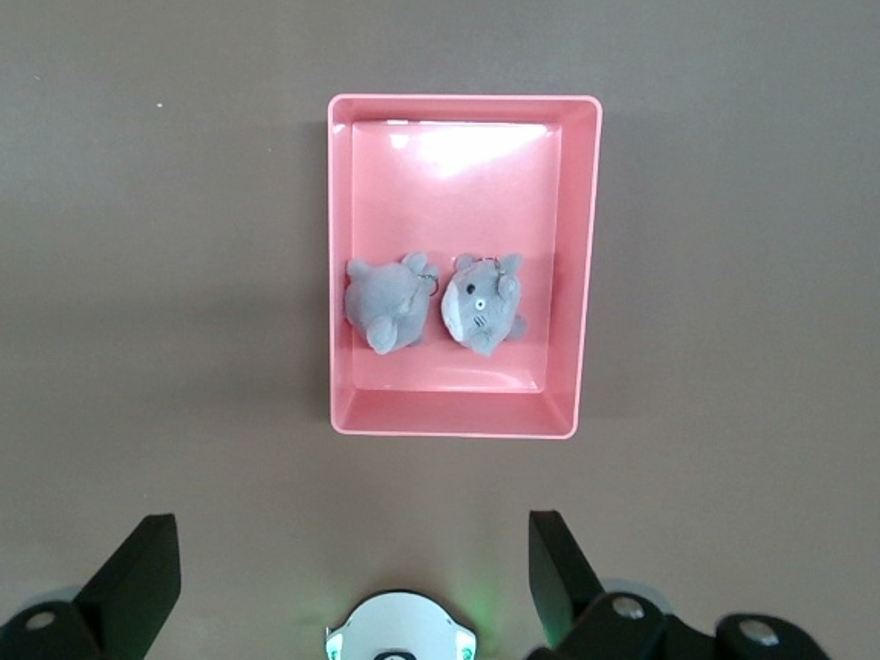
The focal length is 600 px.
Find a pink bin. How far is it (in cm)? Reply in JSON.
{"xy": [445, 177], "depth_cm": 62.6}
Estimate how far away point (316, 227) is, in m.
0.644
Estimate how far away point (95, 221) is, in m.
0.652
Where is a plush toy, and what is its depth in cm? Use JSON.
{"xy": [483, 295], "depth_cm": 57.7}
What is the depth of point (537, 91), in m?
0.603
